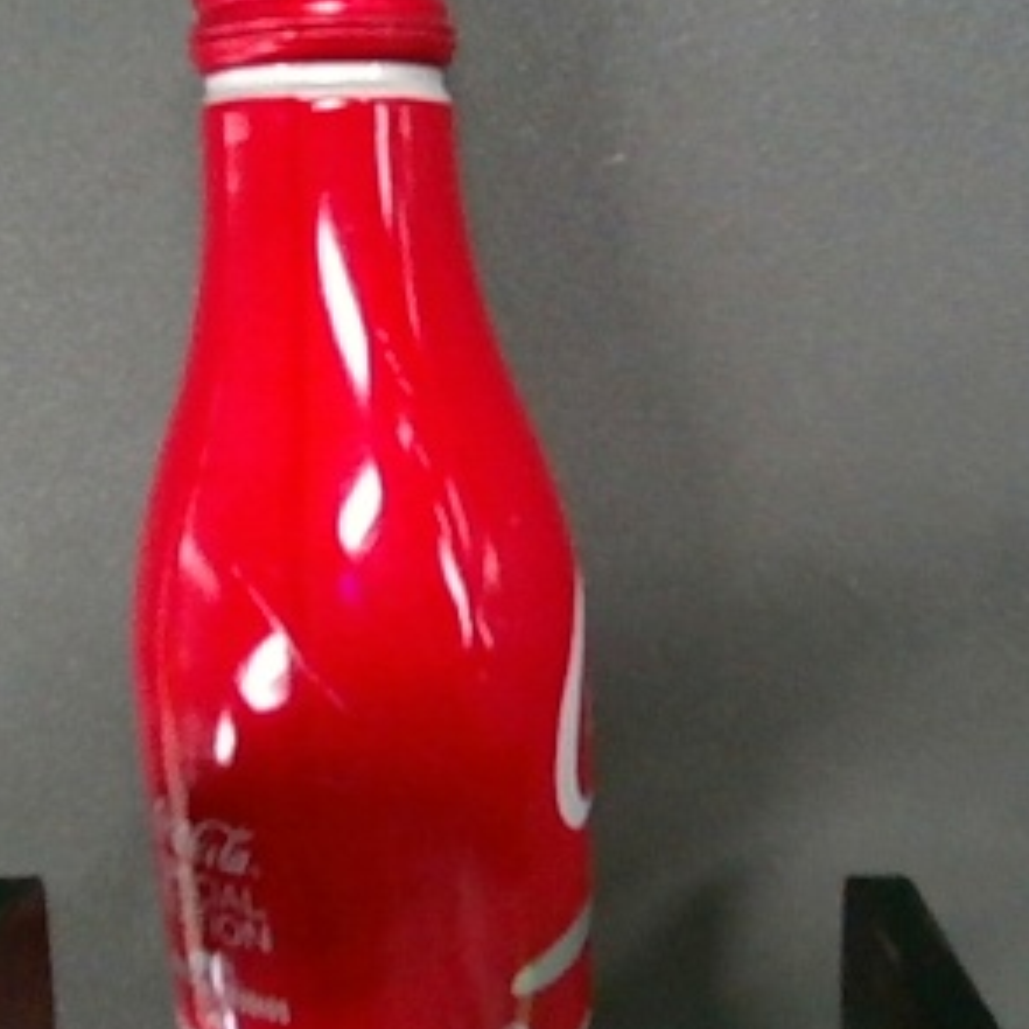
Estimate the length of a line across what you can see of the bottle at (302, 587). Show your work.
Actual size ~ 4.7 cm
Endpoints: (139, 594), (576, 577)
Size in pixels = sqrt((576 - 139)**2 + (594 - 577)**2) = 437 px
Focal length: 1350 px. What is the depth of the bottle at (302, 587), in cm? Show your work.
Distance = focal length * actual size / size in pixels = 1350 * 4.7 / 437 = 14.5 cm
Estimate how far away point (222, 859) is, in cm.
13.7
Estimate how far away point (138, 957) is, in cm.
19.4
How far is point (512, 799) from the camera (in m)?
0.139
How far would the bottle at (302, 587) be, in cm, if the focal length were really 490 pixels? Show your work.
Distance = focal length * actual size / size in pixels = 490 * 4.7 / 437 = 5.3 cm
